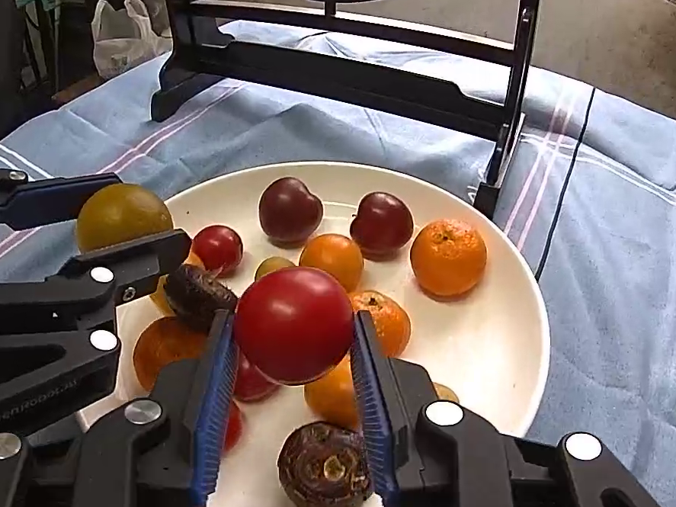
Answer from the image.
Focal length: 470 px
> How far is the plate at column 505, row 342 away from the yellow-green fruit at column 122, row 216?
7.9 inches
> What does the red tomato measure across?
1.2 inches
